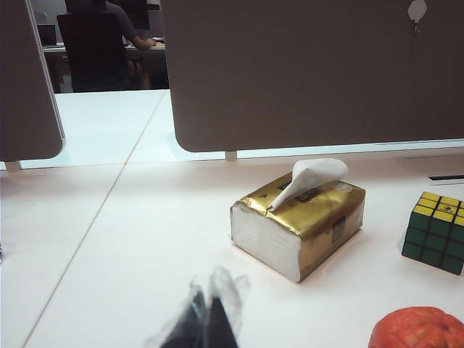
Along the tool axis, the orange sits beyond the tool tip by 6.8 centimetres.
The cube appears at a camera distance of 33.9 centimetres.
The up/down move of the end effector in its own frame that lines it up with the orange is 10.2 centimetres down.
